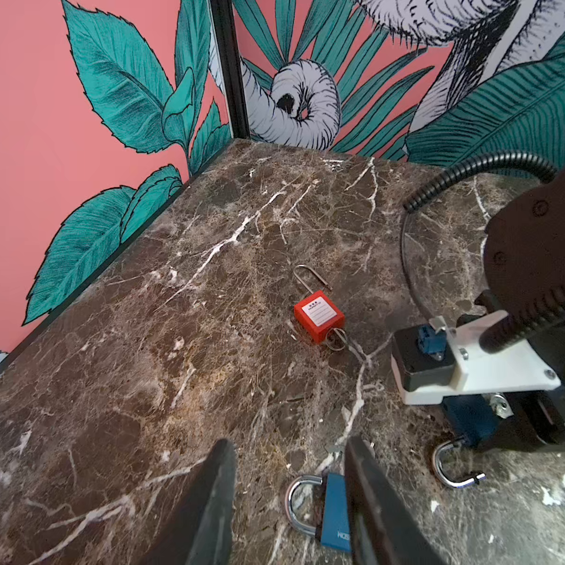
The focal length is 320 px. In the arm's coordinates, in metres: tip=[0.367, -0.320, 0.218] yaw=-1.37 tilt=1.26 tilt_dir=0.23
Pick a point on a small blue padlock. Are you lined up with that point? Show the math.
Small blue padlock: at (331, 532)
Where the gripper would land if it went straight down: (309, 552)
Offset right in the picture ≈ 0.017 m
Offset up in the picture ≈ 0.008 m
Picture right, in the arm's axes = (cos(yaw), sin(yaw)) = (cos(-1.37), sin(-1.37)) = (0.199, -0.980)
Picture up, in the arm's axes = (-sin(yaw), cos(yaw)) = (0.980, 0.199)
Move = offset right · picture right + offset up · picture up = 0.017 · (0.199, -0.980) + 0.008 · (0.980, 0.199) = (0.011, -0.015) m
Target = tip + move = (0.367, -0.320) + (0.011, -0.015) = (0.378, -0.335) m
Distance to move = √(0.011² + (-0.015)²) = 0.019 m
Lined up (within 0.02 m)? 0.019 < 0.02, so yes
